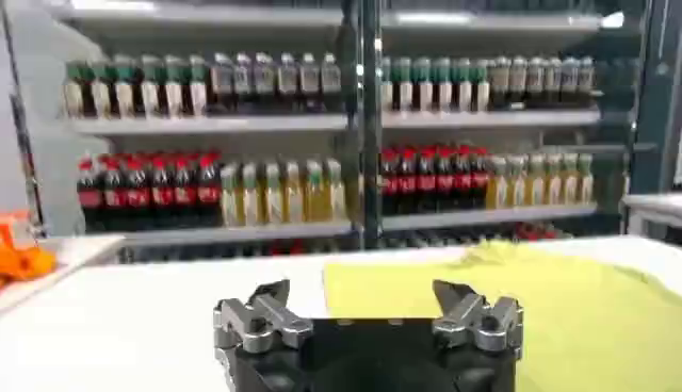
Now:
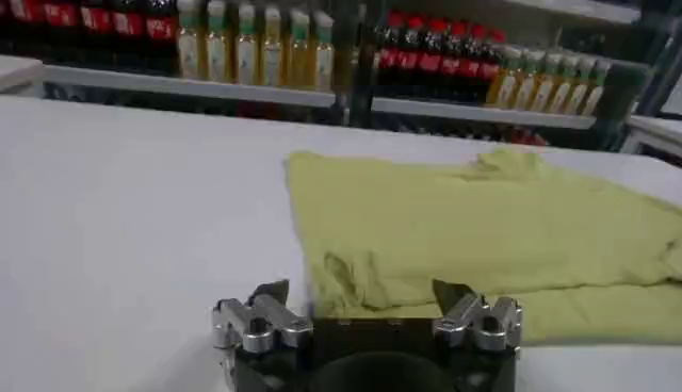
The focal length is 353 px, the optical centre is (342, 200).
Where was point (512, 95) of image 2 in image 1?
[508, 196]
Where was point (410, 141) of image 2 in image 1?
[406, 255]
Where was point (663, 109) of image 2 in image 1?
[675, 180]
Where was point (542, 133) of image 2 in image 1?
[554, 224]
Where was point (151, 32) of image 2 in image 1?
[202, 197]
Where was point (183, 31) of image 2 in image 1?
[225, 192]
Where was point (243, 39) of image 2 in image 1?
[271, 191]
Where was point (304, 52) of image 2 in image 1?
[320, 193]
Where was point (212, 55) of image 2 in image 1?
[247, 207]
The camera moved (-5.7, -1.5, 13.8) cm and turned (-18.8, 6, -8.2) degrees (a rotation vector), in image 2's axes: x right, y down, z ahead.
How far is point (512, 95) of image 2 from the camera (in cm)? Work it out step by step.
Same point in image 1: (508, 196)
Lens distortion: small
Corrected for the turn = (508, 196) rotated by (18.8, -6, 8.2) degrees = (479, 101)
Parallax in x = 479 - 512 = -33 px
Pixels from centre = 479 - 342 = 137 px
Depth = (focal length × move right - pixels from centre × move ahead) / parallax = (353 × (-5.7) - 137 × 13.8) / (-33) = (-2012.1 - 1890.6) / (-33) = -3902.7 / (-33) = 118.3 cm
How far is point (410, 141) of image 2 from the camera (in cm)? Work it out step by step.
Same point in image 1: (406, 255)
Lens distortion: small
Corrected for the turn = (406, 255) rotated by (18.8, -6, 8.2) degrees = (368, 144)
Parallax in x = 368 - 410 = -42 px
Pixels from centre = 368 - 342 = 26 px
Depth = (focal length × move right - pixels from centre × move ahead) / parallax = (353 × (-5.7) - 26 × 13.8) / (-42) = (-2012.1 - 358.8) / (-42) = -2370.9 / (-42) = 56.5 cm
